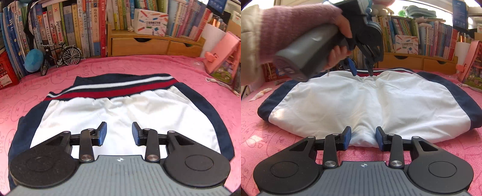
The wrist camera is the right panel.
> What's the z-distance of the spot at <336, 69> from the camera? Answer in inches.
20.6in.
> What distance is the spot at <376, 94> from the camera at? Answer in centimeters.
21.6cm.
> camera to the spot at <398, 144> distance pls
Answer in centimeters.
7.6cm.
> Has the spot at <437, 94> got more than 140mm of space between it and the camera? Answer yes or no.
Yes.
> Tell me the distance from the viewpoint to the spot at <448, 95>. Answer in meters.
0.177m.
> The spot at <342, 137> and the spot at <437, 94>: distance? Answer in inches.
7.6in.
